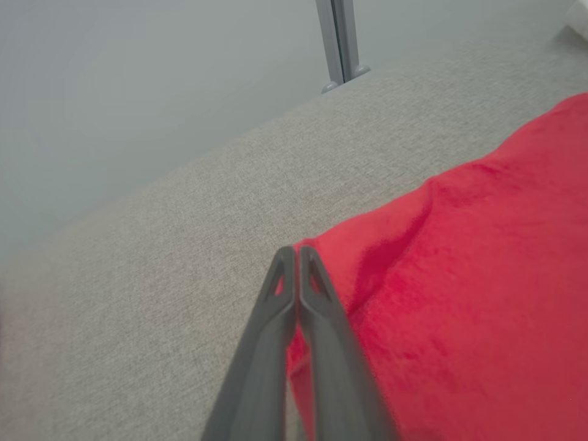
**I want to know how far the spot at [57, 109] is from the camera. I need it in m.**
0.412 metres.

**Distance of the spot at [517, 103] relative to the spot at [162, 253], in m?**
0.231 metres.

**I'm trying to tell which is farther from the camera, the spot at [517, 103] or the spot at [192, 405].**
The spot at [517, 103].

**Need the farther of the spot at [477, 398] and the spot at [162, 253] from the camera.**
The spot at [162, 253].

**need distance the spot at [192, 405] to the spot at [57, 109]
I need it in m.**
0.470 metres.

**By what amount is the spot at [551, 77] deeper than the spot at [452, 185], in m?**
0.051 metres.

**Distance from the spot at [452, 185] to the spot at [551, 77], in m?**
0.132 metres.

